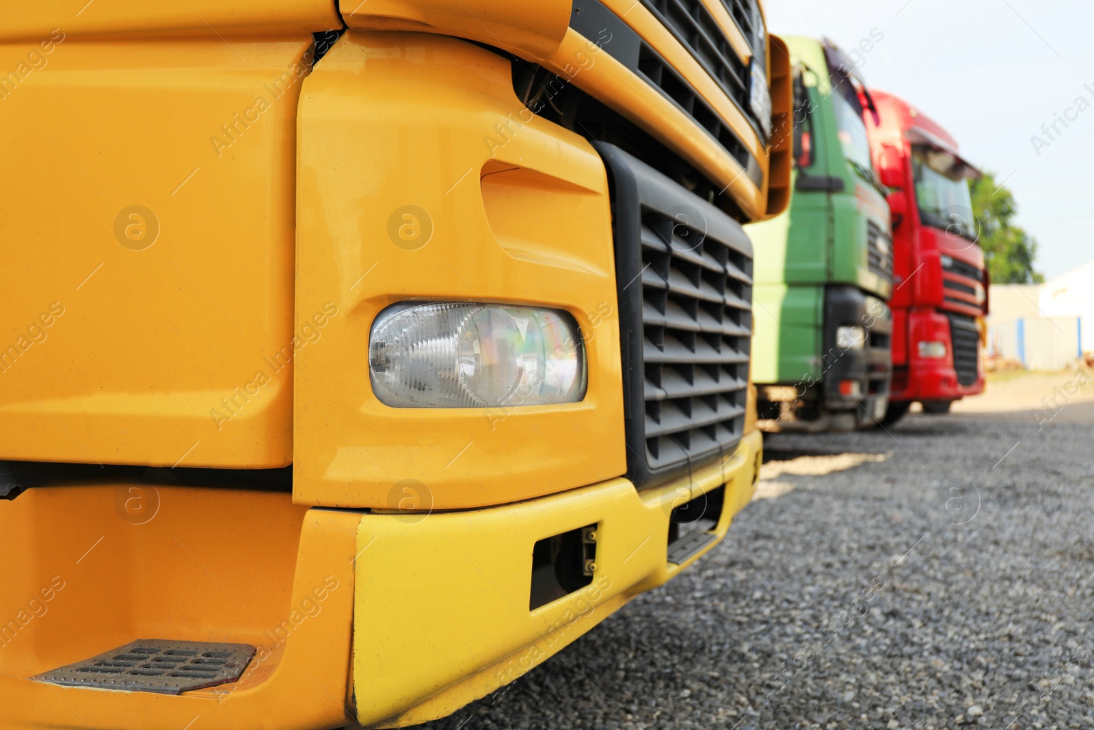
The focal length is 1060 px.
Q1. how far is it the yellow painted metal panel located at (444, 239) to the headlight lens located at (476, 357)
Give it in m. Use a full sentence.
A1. The actual distance between the yellow painted metal panel located at (444, 239) and the headlight lens located at (476, 357) is close to 0.20 meters.

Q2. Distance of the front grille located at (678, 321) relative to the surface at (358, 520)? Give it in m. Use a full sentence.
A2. The segment joining the surface at (358, 520) and the front grille located at (678, 321) has a length of 0.90 meters.

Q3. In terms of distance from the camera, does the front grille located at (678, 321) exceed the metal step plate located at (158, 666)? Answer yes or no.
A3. Yes.

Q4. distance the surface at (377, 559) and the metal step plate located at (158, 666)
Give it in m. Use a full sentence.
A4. Taking depth into account, the surface at (377, 559) and the metal step plate located at (158, 666) are 0.45 meters apart.

